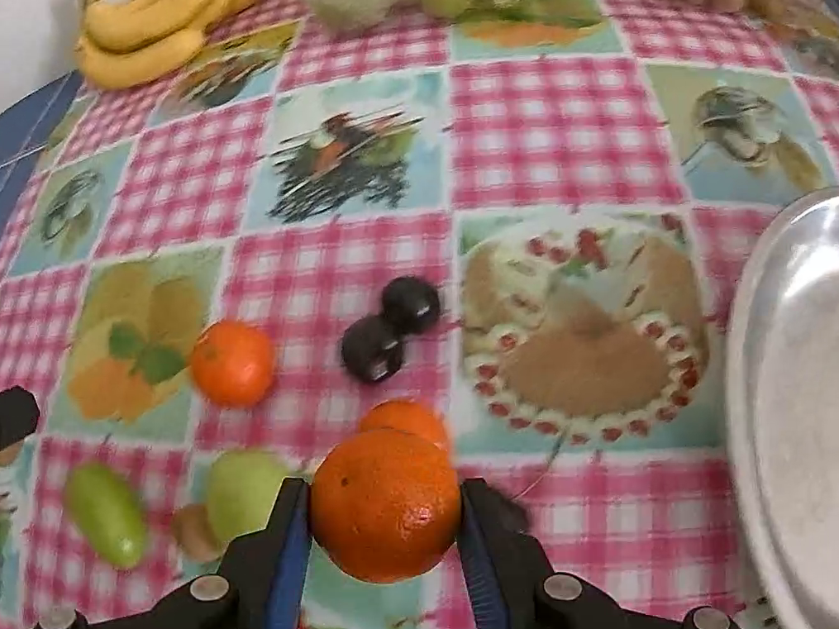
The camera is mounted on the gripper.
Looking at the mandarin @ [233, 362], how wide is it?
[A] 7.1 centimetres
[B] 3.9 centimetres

[B] 3.9 centimetres

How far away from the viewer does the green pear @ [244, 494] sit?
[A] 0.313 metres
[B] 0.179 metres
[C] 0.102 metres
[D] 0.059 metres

[B] 0.179 metres

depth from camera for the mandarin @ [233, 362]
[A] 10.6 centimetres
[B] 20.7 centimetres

[B] 20.7 centimetres

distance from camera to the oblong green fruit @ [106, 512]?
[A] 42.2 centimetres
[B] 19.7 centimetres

[B] 19.7 centimetres

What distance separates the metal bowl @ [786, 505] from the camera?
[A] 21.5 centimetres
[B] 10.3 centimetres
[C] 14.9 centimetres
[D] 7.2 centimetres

[C] 14.9 centimetres

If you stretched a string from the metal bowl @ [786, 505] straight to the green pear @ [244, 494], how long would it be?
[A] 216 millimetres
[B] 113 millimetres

[A] 216 millimetres

